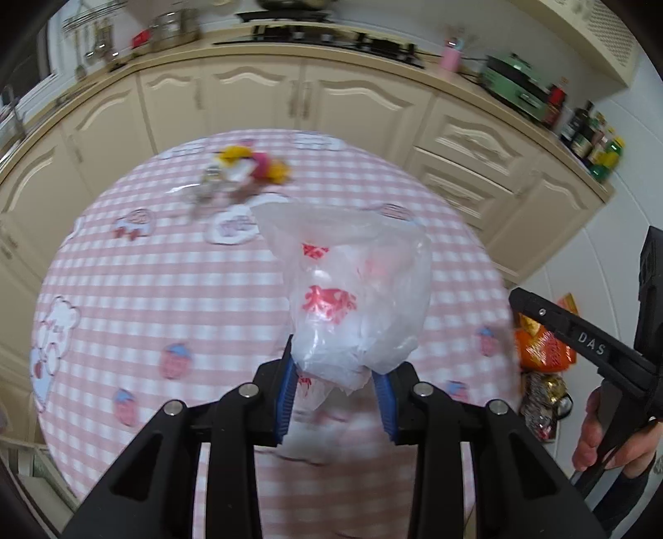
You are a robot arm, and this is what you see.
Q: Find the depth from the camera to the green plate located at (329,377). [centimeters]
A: I can't find the green plate in this picture.
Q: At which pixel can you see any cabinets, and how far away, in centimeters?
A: (352,108), 67.5cm
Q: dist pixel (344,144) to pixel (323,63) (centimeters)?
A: 49.3cm
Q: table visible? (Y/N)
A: Y
